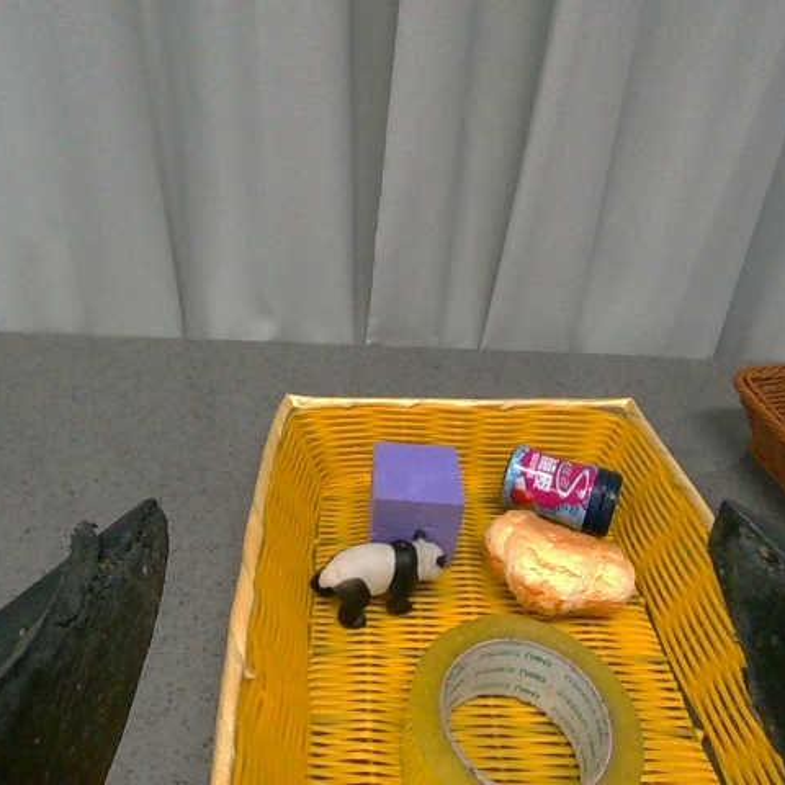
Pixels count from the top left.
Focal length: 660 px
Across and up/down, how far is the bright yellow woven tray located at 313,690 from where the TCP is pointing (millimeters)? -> 44 to the left, 260 down
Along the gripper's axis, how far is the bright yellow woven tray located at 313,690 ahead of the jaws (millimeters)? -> 160
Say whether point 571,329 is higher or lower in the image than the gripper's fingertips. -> higher
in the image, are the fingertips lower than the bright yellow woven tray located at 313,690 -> no
